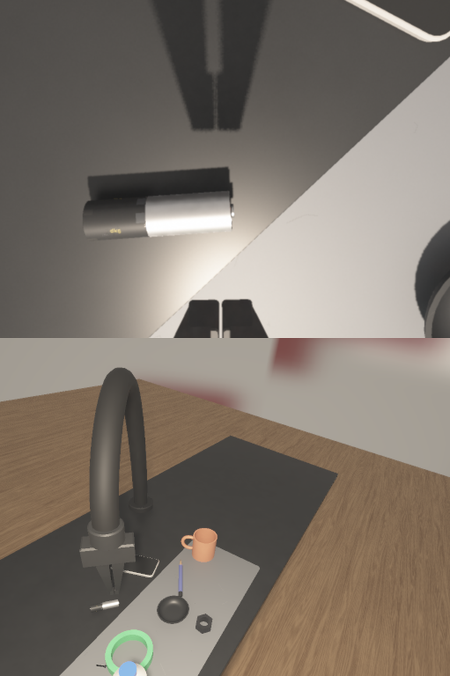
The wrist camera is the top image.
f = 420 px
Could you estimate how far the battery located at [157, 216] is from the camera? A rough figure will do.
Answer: around 183 mm
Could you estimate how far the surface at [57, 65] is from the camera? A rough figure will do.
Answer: around 183 mm
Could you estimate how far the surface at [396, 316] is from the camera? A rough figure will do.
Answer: around 216 mm
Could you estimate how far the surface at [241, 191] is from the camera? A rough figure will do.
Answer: around 199 mm
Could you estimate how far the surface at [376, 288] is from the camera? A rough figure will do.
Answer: around 212 mm
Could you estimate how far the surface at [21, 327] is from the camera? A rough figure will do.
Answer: around 217 mm
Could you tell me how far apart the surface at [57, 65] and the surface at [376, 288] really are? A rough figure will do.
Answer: around 186 mm
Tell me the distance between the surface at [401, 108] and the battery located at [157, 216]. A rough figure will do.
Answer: around 119 mm
